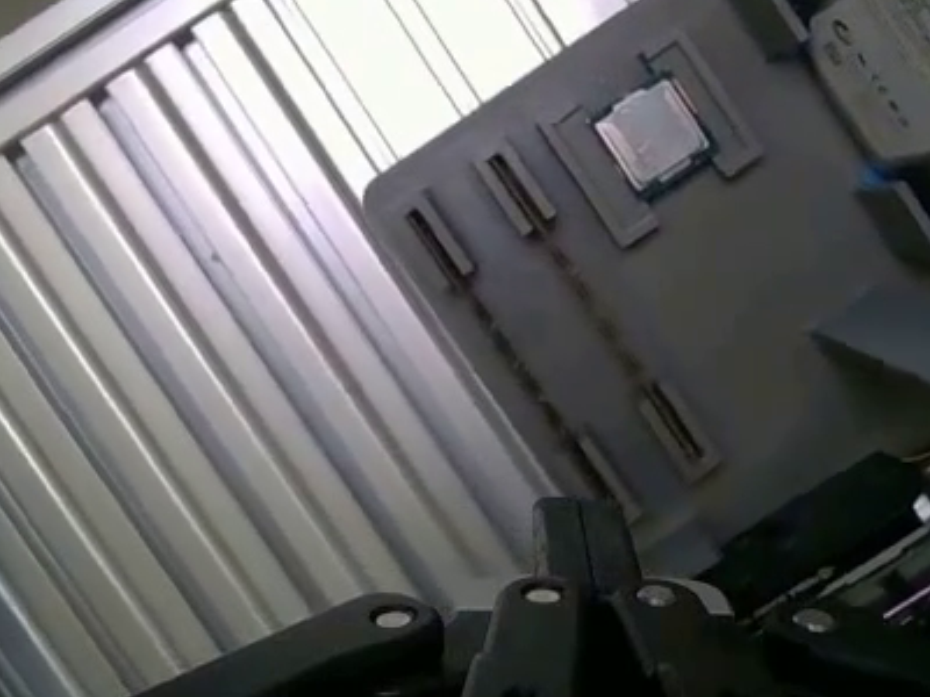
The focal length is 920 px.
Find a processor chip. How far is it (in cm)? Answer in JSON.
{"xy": [654, 135], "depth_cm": 34.0}
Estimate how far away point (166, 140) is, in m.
0.358
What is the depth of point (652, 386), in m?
0.348
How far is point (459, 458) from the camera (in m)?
0.363
